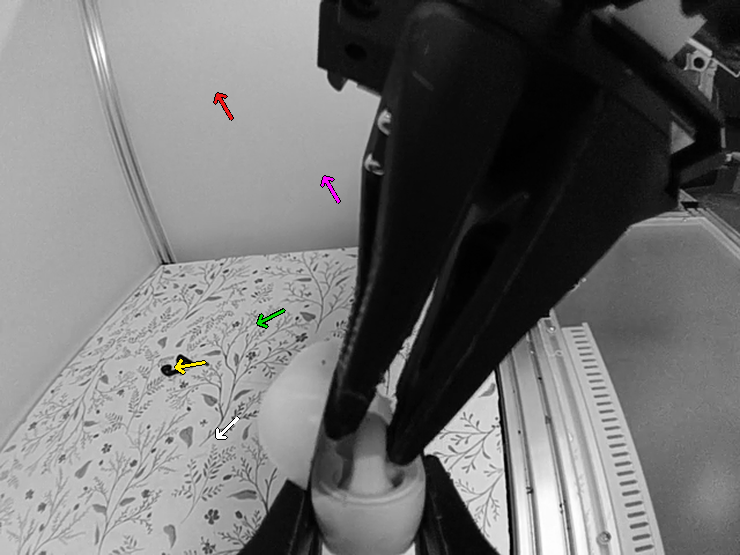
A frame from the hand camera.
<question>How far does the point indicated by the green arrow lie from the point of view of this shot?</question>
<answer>roughly 59.1cm</answer>
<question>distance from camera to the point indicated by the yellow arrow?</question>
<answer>roughly 52.6cm</answer>
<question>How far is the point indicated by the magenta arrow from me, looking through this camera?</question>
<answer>roughly 75.2cm</answer>
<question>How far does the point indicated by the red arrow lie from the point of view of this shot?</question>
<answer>roughly 68.7cm</answer>
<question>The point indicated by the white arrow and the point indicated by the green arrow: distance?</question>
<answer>roughly 21.7cm</answer>
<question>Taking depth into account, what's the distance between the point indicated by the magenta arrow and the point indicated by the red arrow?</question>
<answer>roughly 27.6cm</answer>
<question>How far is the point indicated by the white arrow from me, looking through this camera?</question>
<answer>roughly 40.5cm</answer>
